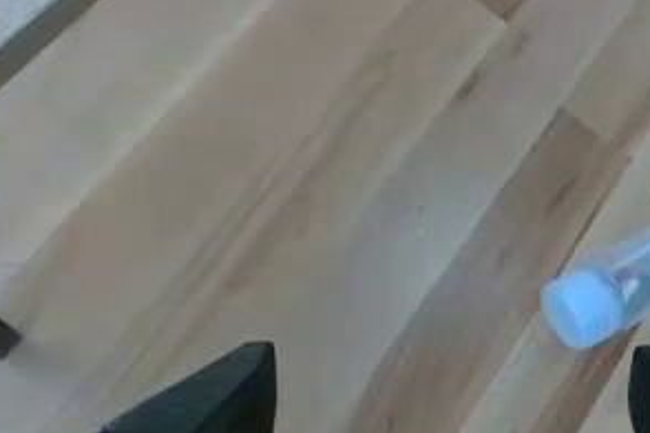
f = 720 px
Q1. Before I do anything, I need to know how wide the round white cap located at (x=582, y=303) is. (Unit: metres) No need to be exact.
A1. 0.03 metres

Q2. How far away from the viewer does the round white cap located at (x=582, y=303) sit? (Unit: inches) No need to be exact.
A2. 12 inches

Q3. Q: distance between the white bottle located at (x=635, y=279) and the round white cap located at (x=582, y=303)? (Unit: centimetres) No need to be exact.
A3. 3 centimetres

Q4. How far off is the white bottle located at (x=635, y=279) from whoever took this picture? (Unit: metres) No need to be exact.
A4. 0.30 metres

